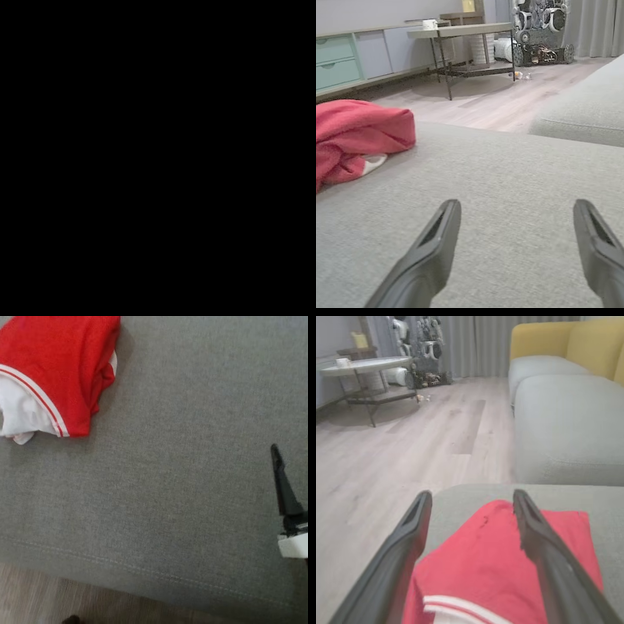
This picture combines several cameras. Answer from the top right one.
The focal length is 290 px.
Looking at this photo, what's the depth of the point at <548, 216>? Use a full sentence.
The point at <548, 216> appears at a camera distance of 0.217 meters.

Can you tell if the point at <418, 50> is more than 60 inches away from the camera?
Yes

